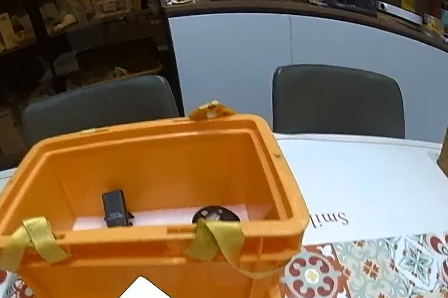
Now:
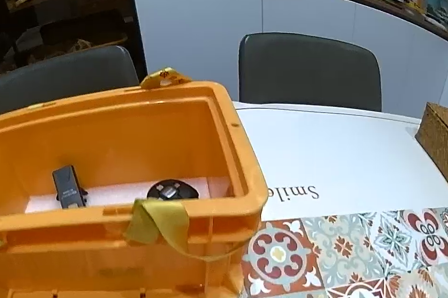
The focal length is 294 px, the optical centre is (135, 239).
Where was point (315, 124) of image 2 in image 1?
[344, 153]
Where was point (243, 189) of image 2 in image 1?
[287, 213]
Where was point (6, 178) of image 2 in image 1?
[56, 198]
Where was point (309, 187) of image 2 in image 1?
[339, 213]
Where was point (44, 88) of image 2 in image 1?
[87, 114]
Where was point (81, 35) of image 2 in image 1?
[117, 63]
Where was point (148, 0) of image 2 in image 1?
[182, 30]
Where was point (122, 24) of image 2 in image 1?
[156, 53]
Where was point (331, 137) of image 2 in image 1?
[358, 165]
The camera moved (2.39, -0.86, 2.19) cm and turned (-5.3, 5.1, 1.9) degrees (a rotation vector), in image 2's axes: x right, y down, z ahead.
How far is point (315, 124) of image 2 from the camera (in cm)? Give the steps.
Same point in image 1: (344, 153)
Lens distortion: too large to triangulate
Depth ≈ 44.3 cm
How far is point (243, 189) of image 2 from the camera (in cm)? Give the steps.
Same point in image 1: (287, 213)
Lens distortion: too large to triangulate
Depth ≈ 18.8 cm
